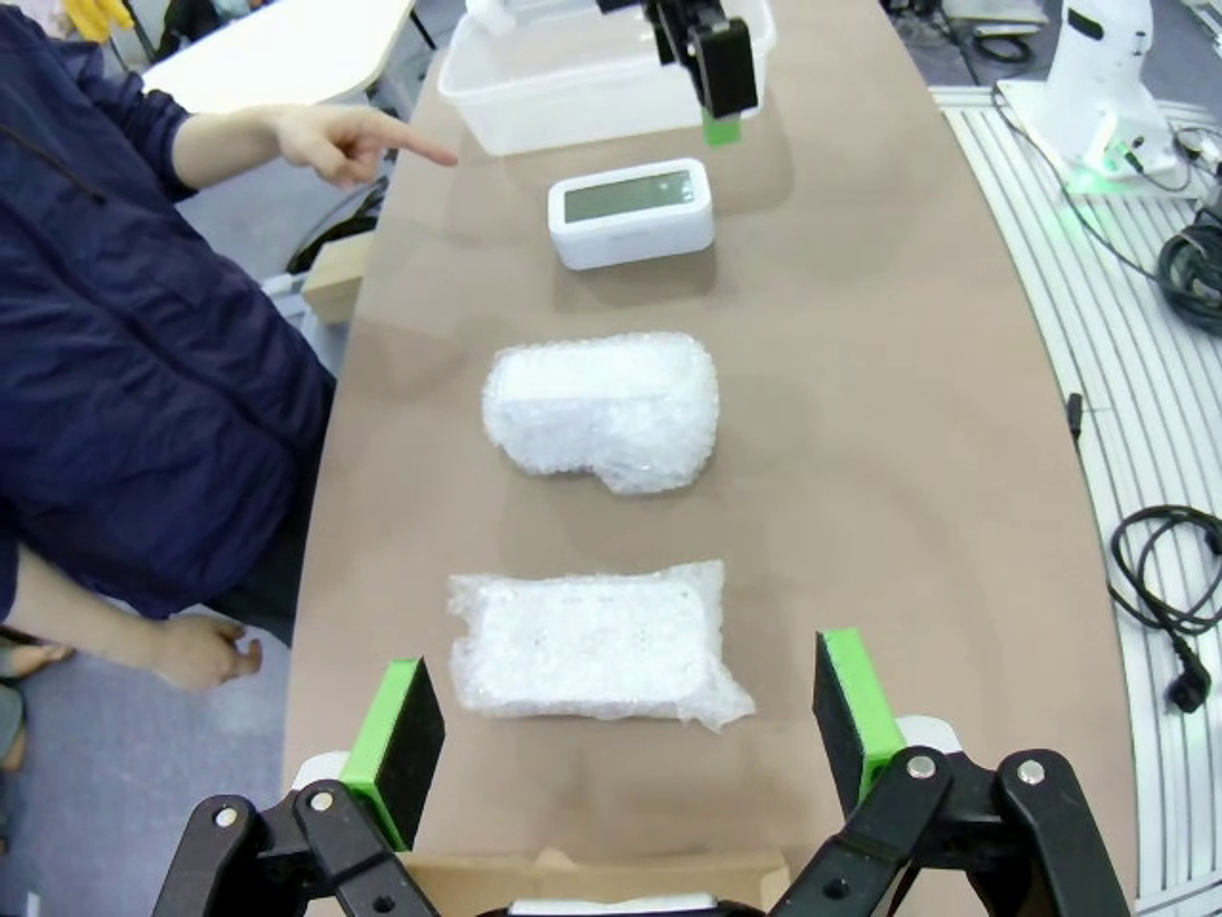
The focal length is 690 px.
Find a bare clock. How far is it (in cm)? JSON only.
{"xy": [632, 207], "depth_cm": 54.5}
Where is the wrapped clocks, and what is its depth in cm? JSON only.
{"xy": [596, 644], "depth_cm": 39.4}
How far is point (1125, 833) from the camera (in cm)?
31.8
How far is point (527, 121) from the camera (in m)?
0.619
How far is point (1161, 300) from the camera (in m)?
0.608
